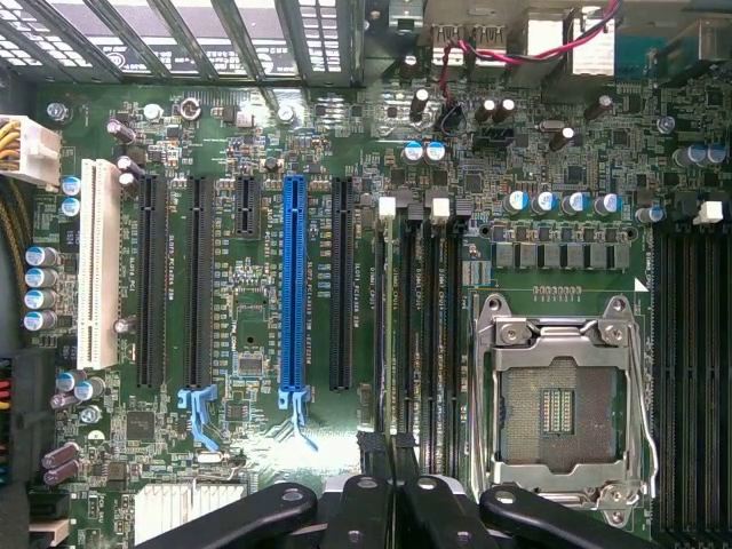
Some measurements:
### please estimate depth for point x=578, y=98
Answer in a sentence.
From the lens, point x=578, y=98 is about 19.9 cm away.

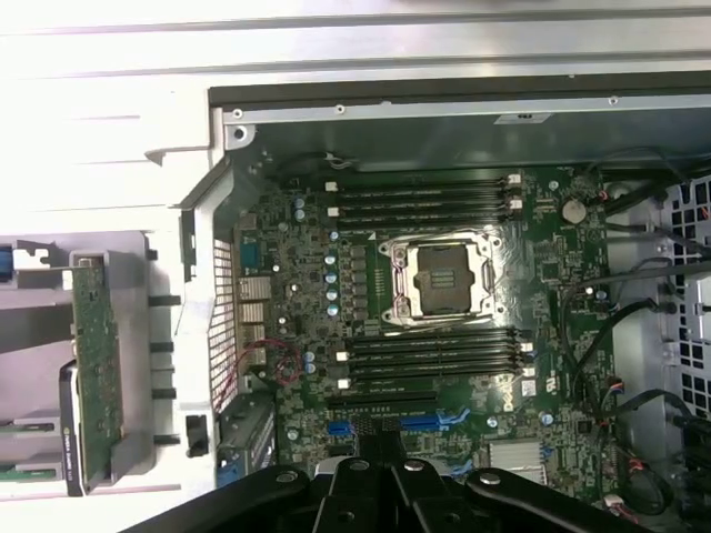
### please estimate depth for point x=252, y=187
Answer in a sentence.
From the lens, point x=252, y=187 is about 28.4 cm away.

